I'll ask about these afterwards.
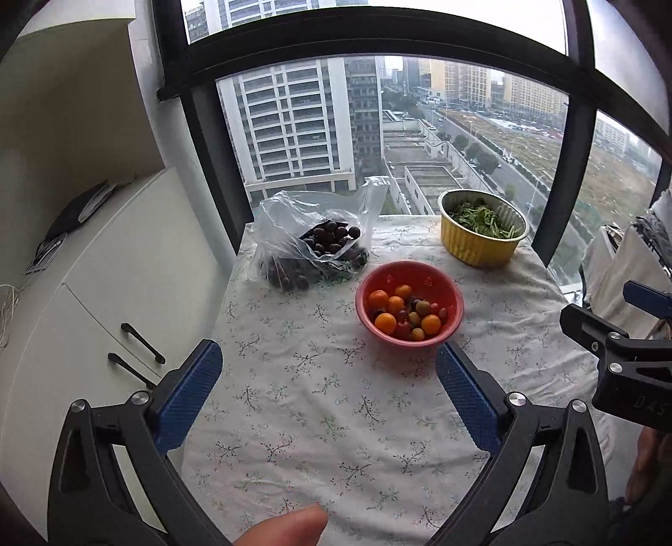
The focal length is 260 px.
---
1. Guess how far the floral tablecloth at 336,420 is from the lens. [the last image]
0.350 meters
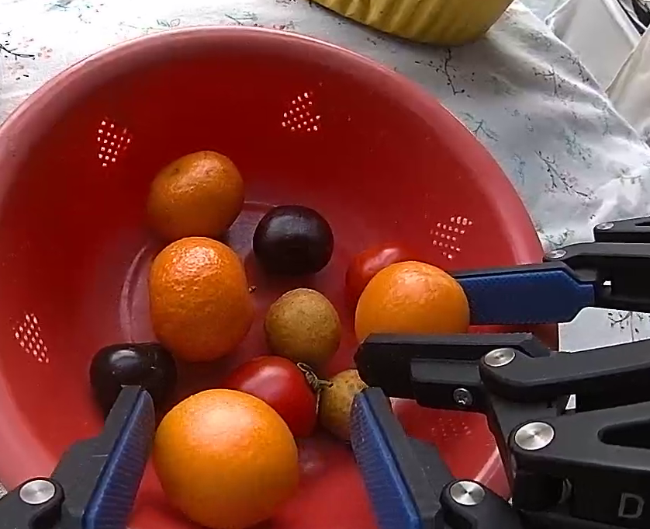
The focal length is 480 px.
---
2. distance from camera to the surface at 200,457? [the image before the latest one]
0.306 meters
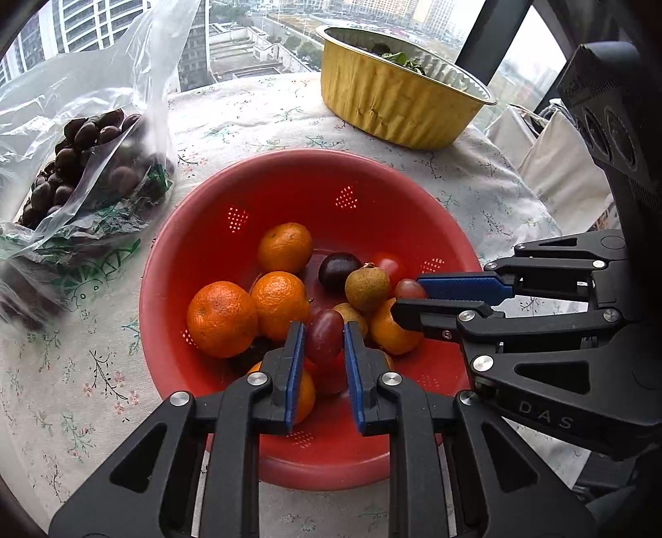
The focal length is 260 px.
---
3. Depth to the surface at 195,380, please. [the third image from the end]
0.084 meters
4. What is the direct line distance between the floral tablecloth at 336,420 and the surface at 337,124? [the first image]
0.686 meters
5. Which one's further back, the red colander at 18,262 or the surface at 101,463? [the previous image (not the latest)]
the red colander at 18,262
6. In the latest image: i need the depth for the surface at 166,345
0.097 meters
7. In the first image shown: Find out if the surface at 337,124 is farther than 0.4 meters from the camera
yes
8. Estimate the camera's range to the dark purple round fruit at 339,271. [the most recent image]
0.163 meters
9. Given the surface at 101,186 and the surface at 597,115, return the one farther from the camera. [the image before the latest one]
the surface at 597,115
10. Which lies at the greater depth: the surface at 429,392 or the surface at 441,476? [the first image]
the surface at 429,392
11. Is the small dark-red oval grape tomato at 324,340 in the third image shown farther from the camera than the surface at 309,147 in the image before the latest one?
no
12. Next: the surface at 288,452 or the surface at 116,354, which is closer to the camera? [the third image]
the surface at 288,452
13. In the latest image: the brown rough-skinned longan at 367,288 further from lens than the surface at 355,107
no
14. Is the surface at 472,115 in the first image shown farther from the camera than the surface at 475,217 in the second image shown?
yes
